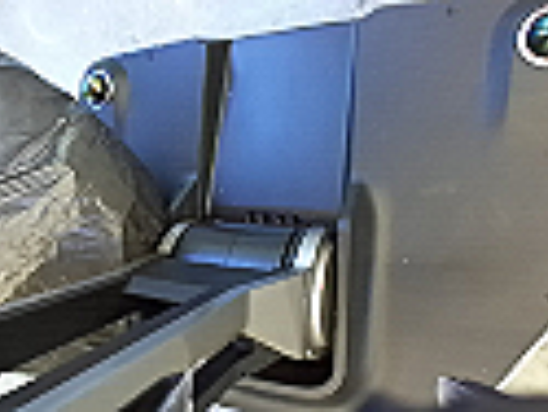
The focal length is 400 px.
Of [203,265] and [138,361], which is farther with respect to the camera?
[203,265]

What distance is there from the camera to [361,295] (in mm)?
382

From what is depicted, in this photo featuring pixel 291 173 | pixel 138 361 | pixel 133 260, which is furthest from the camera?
pixel 291 173

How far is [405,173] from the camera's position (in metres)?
0.384

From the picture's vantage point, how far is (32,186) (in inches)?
12.50

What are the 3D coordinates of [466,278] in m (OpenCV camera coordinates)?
(0.173, 0.065, 0.361)

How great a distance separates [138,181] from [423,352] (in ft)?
1.044

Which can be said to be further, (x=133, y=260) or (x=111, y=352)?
(x=133, y=260)

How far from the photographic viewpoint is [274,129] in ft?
1.579

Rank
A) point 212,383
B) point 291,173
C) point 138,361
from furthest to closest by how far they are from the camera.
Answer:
1. point 291,173
2. point 212,383
3. point 138,361

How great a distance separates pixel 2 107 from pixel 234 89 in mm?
268

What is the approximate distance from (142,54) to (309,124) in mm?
270

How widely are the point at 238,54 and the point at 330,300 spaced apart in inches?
13.56

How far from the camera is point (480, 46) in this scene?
37.6 cm

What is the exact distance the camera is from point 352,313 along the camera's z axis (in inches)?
14.98

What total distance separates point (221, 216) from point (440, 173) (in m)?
0.260

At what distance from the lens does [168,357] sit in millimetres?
195

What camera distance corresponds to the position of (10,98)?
0.348 m

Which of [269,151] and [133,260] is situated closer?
[133,260]

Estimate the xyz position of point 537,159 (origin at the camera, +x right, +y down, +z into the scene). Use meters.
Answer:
(0.232, -0.041, 0.356)

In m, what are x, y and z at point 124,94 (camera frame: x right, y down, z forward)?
(-0.212, -0.160, 0.559)

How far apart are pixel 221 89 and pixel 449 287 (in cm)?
36.3

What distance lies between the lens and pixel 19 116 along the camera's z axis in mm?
343
